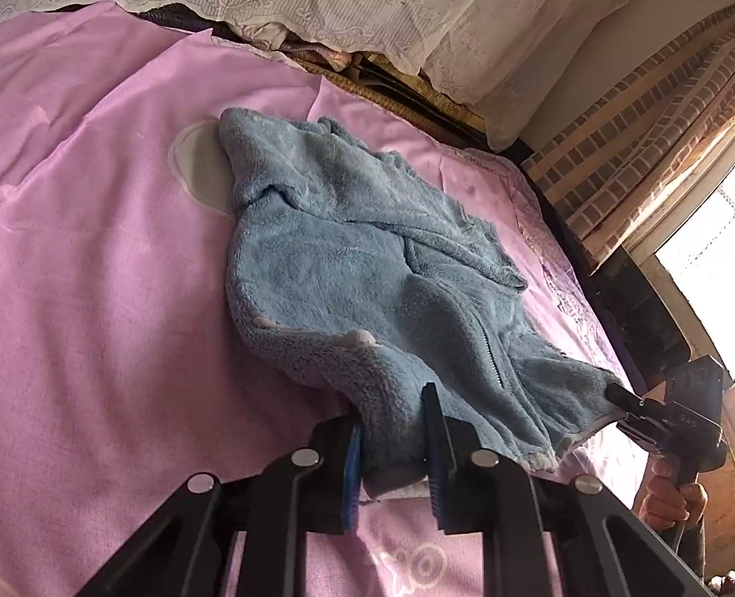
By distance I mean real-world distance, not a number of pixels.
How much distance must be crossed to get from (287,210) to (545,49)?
0.97 meters

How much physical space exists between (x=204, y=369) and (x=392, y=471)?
0.11 m

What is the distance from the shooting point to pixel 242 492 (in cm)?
7.2

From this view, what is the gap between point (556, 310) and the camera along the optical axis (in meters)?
0.52

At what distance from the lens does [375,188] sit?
313 mm

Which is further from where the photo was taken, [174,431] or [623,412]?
[623,412]

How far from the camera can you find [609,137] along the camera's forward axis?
2.169ft

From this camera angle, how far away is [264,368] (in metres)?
0.17

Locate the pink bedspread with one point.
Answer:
(93,307)

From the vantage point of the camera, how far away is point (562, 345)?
431 mm

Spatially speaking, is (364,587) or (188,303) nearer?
(364,587)

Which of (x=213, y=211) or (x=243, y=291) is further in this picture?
(x=213, y=211)

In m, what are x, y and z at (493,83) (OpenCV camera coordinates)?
(0.330, -0.590, 0.744)

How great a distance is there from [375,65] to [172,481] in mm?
816

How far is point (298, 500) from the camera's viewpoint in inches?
2.61

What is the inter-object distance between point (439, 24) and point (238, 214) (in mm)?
663

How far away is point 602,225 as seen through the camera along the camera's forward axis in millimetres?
628

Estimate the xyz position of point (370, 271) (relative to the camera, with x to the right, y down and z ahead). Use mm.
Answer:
(2, -20, 254)

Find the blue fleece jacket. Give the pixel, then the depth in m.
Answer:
[352, 257], 0.250 m
